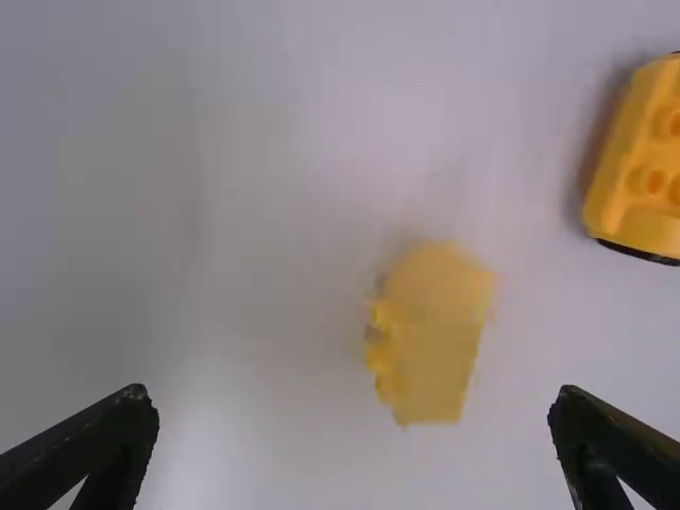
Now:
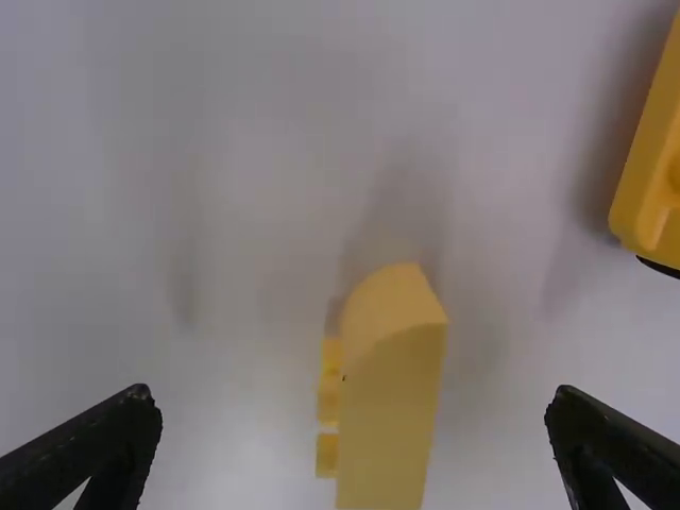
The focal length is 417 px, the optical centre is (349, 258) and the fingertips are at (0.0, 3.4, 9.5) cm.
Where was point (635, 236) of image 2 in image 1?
[601, 225]
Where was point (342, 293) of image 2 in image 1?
[386, 268]
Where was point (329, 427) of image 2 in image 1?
[383, 370]
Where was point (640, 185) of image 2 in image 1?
[606, 188]
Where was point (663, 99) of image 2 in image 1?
[624, 130]
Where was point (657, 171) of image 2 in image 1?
[618, 179]
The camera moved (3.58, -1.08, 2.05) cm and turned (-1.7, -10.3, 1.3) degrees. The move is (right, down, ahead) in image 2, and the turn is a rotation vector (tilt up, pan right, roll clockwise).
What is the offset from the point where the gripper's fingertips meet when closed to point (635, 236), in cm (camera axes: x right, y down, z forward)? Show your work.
In image 1: (601, 225)
Lens distortion: small
Without the rotation = (601, 225) rotated by (1.7, 10.3, -1.3) degrees = (717, 199)
Parallax in x = 717 - 635 = 82 px
Pixels from centre = 717 - 349 = 368 px
Depth = (focal length · move right - pixels from centre · move ahead) / parallax = (417 · 3.58 - 368 · 2.05) / 82 = (1492.86 - 754.4) / 82 = 738.46 / 82 = 9.0 cm
Right of the camera = (x - centre x) · depth / focal length = (635 - 349) · 9.0 / 417 = 6.2 cm
Down from the camera = (y - centre y) · depth / focal length = (236 - 258) · 9.0 / 417 = -0.5 cm
Offset = (right, down, depth) - fingertips = (6.2, -0.5, 9.0) - (0.0, 3.4, 9.5) = (6.2, -3.9, -0.5) cm
Between the fingers? no
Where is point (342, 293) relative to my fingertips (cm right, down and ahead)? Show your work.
In image 1: (386, 268)
Lens distortion: small
Without the rotation = (386, 268) rotated by (1.7, 10.3, -1.3) degrees = (464, 254)
Parallax in x = 464 - 342 = 122 px
Pixels from centre = 464 - 349 = 115 px
Depth = (focal length · move right - pixels from centre · move ahead) / parallax = (417 · 3.58 - 115 · 2.05) / 122 = (1492.86 - 235.75) / 122 = 1257.11 / 122 = 10.3 cm
Right of the camera = (x - centre x) · depth / focal length = (342 - 349) · 10.3 / 417 = -0.2 cm
Down from the camera = (y - centre y) · depth / focal length = (293 - 258) · 10.3 / 417 = 0.9 cm
Offset = (right, down, depth) - fingertips = (-0.2, 0.9, 10.3) - (0.0, 3.4, 9.5) = (-0.2, -2.5, 0.8) cm
Between the fingers? no
